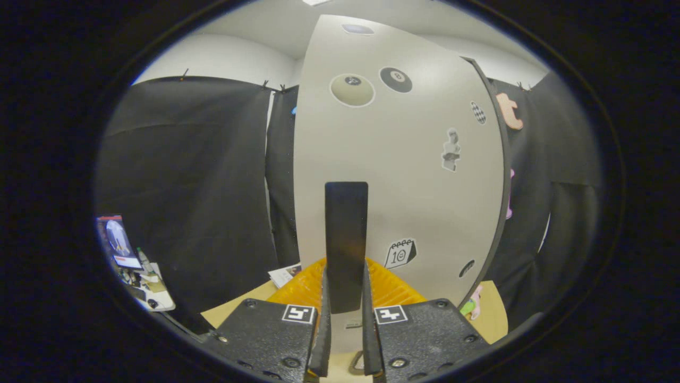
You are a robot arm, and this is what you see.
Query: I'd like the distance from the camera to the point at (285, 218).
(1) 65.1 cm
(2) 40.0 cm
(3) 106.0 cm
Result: (3) 106.0 cm
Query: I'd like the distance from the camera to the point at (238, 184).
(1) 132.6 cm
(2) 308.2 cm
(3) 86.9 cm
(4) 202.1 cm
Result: (3) 86.9 cm
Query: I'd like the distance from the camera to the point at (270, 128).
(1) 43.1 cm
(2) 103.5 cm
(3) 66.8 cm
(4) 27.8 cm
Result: (2) 103.5 cm
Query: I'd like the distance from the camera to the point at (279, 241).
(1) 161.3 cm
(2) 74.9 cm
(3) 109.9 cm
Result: (3) 109.9 cm
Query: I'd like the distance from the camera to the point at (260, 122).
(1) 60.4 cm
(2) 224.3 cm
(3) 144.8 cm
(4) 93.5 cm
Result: (4) 93.5 cm
